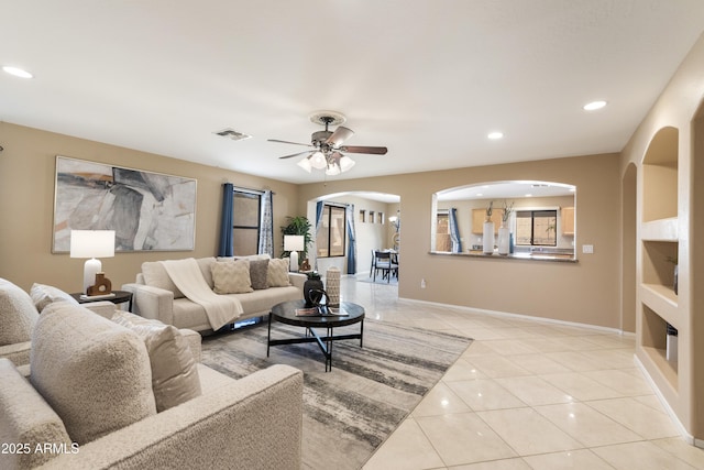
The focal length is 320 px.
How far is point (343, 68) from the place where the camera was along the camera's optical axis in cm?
231

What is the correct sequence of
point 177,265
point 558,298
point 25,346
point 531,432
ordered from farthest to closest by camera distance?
point 558,298 > point 177,265 > point 531,432 > point 25,346

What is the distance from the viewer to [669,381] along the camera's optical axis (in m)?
2.36

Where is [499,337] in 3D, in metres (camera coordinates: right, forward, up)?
(1.83, 3.94, -1.27)

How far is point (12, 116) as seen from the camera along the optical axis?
3.44 meters

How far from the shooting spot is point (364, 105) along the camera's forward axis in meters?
2.91

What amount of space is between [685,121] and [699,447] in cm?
202

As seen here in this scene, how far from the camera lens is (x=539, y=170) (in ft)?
15.6

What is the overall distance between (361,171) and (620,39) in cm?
417

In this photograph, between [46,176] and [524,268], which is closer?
[46,176]

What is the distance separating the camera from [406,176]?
5.96 meters

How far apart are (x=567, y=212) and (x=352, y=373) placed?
8.07 metres

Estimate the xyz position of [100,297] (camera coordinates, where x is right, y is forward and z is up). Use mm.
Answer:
(-2462, 3113, -614)

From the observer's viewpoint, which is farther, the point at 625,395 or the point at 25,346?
the point at 625,395

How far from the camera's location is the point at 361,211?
396 inches

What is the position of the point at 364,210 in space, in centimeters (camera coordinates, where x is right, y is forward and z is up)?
(41, 1020, 78)

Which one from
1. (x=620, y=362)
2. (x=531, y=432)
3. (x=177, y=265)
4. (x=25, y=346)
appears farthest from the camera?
(x=177, y=265)

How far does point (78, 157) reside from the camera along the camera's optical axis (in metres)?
4.12

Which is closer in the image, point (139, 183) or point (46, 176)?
point (46, 176)

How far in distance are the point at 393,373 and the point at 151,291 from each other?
259cm

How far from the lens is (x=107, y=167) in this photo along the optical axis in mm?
4348

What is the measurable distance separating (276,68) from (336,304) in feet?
7.42

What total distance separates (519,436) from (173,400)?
2.01m
